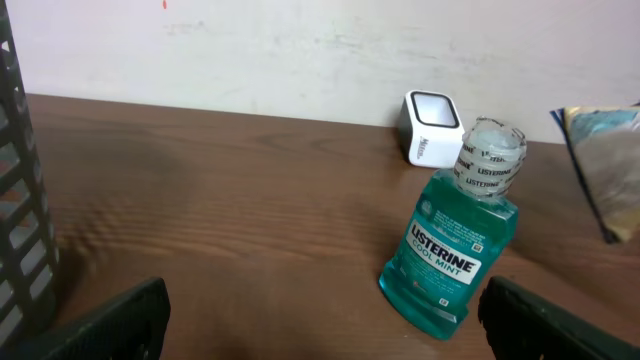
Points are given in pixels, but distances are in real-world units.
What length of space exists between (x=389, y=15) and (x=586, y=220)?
42.9 cm

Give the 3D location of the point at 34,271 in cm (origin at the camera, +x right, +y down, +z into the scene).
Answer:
(-19.1, 6.0, 21.3)

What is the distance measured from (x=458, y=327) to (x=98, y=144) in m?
0.497

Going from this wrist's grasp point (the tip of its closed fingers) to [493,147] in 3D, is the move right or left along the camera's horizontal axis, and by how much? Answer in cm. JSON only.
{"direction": "right", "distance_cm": 10.2}

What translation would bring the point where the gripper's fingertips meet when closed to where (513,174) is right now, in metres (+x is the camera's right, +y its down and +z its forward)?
(0.120, -0.038, 0.107)

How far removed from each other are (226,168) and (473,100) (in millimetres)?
474

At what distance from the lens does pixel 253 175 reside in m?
0.437

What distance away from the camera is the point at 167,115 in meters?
0.549

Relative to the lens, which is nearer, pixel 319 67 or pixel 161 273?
pixel 161 273

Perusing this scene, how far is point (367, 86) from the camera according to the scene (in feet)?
1.926

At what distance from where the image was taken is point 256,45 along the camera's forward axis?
1.762ft

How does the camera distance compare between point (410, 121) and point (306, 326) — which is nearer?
point (306, 326)

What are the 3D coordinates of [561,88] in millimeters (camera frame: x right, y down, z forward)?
(458, -177, 617)

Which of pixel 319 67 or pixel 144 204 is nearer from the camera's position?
pixel 144 204

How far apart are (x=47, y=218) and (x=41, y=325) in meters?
0.080

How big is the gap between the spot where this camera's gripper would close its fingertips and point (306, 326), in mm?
193

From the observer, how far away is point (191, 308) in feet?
0.876

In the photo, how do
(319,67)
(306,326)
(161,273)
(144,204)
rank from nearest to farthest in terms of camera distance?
1. (306,326)
2. (161,273)
3. (144,204)
4. (319,67)

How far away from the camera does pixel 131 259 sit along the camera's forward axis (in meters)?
0.298

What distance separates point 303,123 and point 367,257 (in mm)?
325

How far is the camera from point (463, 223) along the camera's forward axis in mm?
218

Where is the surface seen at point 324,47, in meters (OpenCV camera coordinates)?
(0.003, -0.225, 0.546)

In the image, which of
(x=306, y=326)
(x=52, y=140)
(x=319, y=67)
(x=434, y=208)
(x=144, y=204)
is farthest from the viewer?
(x=319, y=67)

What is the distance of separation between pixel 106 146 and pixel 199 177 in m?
0.151

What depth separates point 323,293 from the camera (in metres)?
0.297

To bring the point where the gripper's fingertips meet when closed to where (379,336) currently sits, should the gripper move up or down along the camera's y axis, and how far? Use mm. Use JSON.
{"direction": "down", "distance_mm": 97}

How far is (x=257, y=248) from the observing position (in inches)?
13.02
